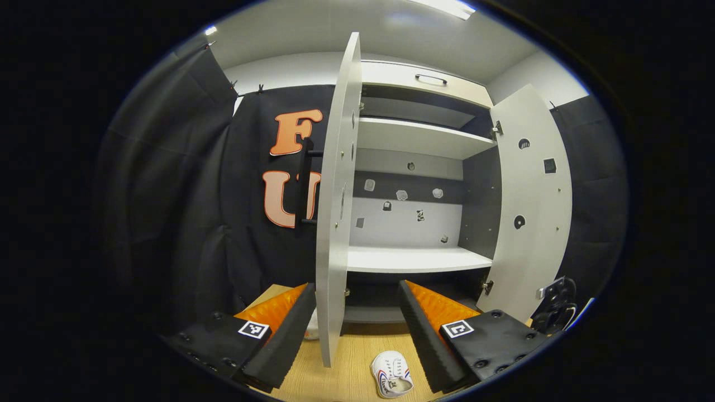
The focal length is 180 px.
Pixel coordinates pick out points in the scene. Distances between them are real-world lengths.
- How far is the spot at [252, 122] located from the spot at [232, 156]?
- 29.8 cm
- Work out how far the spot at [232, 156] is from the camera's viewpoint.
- 78.0 cm
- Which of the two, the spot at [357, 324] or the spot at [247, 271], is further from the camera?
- the spot at [247, 271]
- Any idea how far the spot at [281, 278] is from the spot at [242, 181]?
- 62.7 cm
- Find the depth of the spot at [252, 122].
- 87.5 cm
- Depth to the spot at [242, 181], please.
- 81.3 cm
